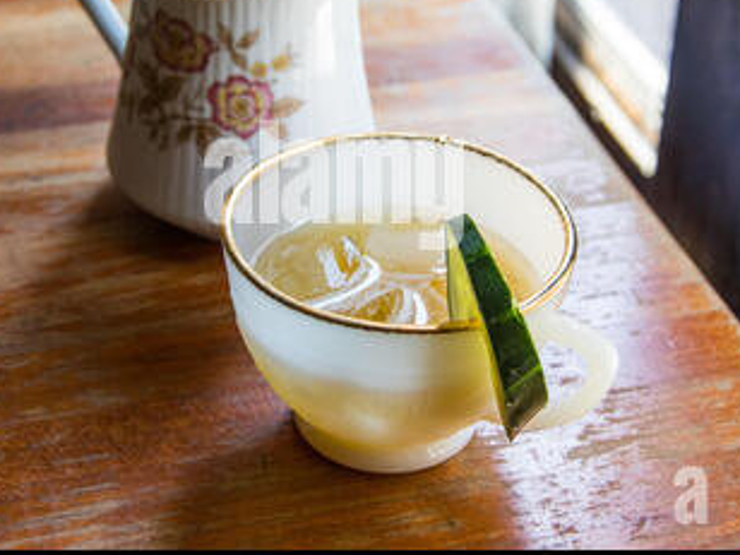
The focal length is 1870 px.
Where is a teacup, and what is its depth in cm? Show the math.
Pixel: (400, 361)
Edge pixels: (246, 174), (563, 424)
Apparent size = √((563 - 246)² + (424 - 174)²) = 404 px
Real size ≈ 10.4 cm
Distance = focal length × real size / apparent size = 1870 × 10.4 / 404 = 48.1 cm
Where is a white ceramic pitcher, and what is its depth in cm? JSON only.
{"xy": [229, 25], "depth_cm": 54.6}
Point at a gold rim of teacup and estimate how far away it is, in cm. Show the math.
Pixel: (373, 325)
Edge pixels: (222, 227), (577, 243)
Apparent size = √((577 - 222)² + (243 - 227)²) = 355 px
Real size ≈ 8.8 cm
Distance = focal length × real size / apparent size = 1870 × 8.8 / 355 = 46.4 cm
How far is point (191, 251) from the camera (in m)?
0.589
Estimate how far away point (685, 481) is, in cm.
50.1
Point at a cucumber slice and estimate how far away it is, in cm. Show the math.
Pixel: (496, 323)
Edge pixels: (455, 217), (529, 419)
Apparent size = √((529 - 455)² + (419 - 217)²) = 215 px
Real size ≈ 5.2 cm
Distance = focal length × real size / apparent size = 1870 × 5.2 / 215 = 45.2 cm
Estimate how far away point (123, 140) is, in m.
0.579
